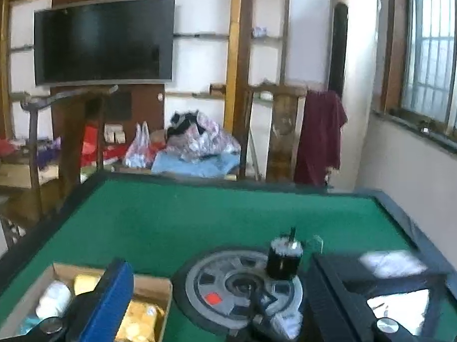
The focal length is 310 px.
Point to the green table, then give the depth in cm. (196, 228), 61 cm
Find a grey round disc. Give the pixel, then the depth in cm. (216, 287), 45 cm
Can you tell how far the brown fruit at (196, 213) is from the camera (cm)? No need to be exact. I can't spot any brown fruit.
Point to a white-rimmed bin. This image doesn't seem to have a white-rimmed bin in it.
